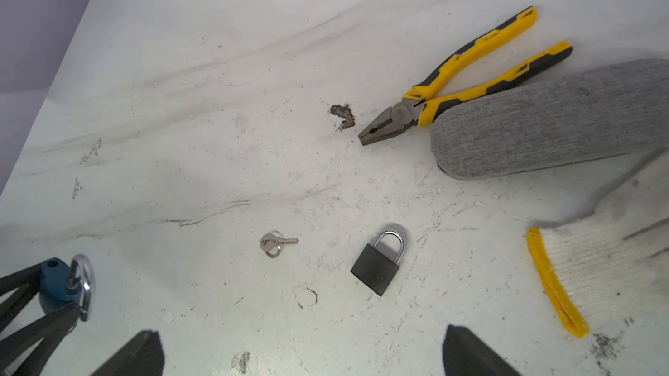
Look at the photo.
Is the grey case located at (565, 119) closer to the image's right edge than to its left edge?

Yes

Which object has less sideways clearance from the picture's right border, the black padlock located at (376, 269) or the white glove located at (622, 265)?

The white glove

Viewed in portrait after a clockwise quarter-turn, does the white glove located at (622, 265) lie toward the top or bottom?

Bottom

